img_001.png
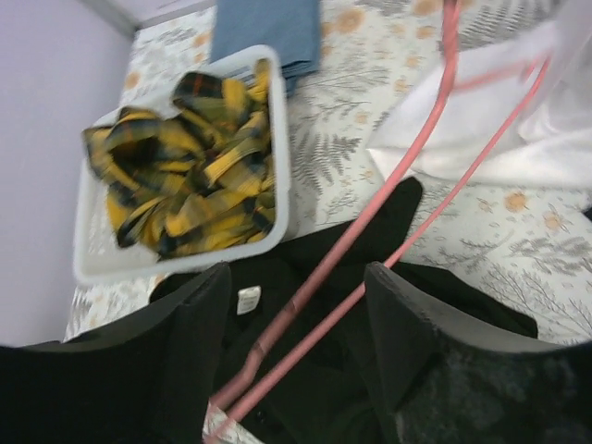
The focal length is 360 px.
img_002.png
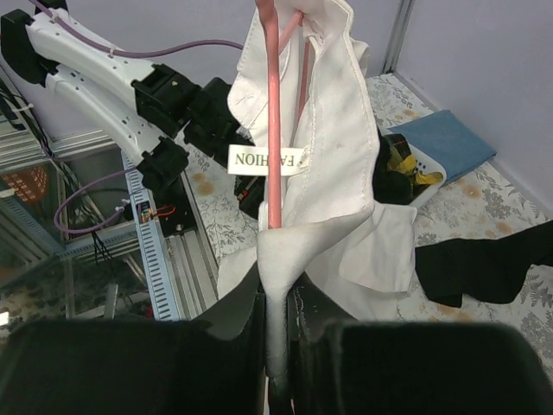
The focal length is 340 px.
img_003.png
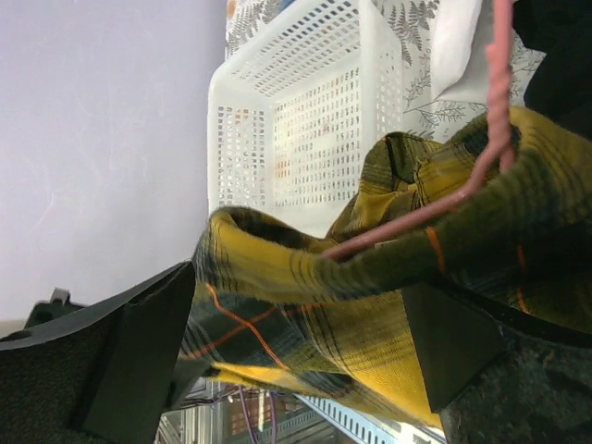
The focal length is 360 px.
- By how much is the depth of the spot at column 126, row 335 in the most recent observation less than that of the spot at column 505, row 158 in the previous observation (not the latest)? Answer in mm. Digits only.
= 731
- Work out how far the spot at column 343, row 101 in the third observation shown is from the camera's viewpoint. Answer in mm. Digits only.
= 491
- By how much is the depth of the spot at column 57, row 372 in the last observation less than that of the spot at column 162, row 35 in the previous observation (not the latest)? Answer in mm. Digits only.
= 698
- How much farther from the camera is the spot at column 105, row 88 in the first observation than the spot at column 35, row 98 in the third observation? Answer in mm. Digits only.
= 130
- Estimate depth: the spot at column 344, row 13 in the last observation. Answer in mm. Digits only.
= 399
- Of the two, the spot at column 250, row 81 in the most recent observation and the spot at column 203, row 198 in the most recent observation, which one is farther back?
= spot at column 203, row 198 in the most recent observation
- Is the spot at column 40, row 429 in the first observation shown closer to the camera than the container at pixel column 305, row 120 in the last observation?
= yes
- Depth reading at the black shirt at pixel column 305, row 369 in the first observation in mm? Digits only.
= 379
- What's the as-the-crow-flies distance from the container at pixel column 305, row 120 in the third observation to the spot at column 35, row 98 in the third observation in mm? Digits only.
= 484
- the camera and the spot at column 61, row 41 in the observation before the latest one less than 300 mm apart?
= no
